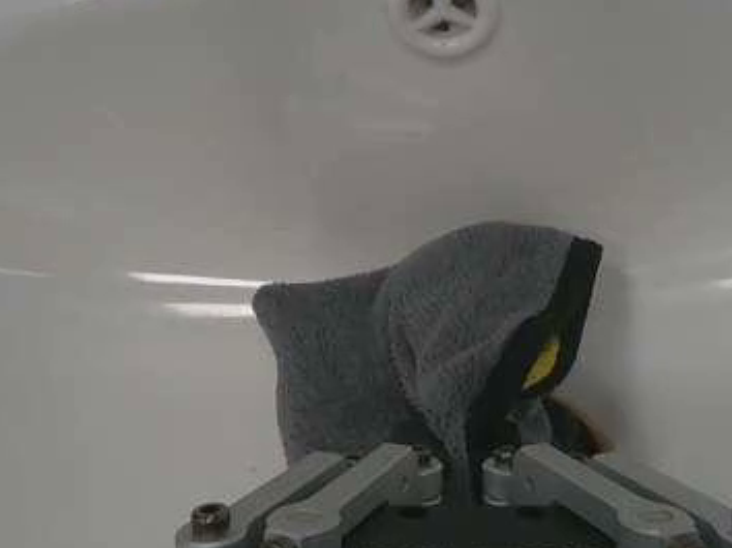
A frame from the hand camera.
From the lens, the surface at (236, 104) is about 24.3 centimeters away.
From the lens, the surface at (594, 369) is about 23.9 centimeters away.
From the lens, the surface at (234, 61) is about 23.4 centimeters away.
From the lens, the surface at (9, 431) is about 29.0 centimeters away.
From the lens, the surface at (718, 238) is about 22.9 centimeters away.
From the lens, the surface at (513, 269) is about 19.7 centimeters away.
